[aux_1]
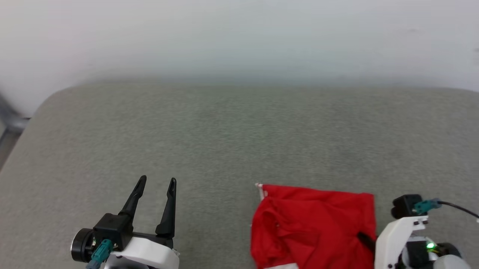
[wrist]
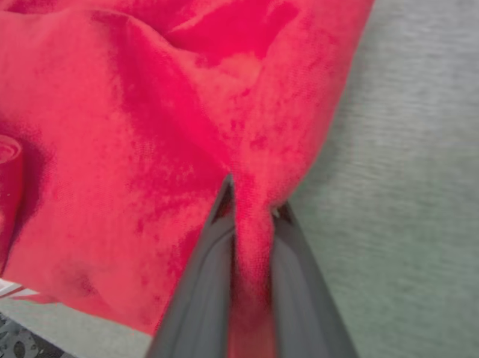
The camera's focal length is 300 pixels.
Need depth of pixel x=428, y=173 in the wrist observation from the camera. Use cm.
10 cm.
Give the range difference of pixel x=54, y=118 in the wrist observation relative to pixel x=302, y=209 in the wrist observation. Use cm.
4 cm.
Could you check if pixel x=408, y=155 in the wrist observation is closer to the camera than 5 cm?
No.
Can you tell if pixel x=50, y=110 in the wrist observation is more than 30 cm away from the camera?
No.
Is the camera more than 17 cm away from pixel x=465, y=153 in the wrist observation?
No.
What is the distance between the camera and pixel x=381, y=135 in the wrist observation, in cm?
11 cm.
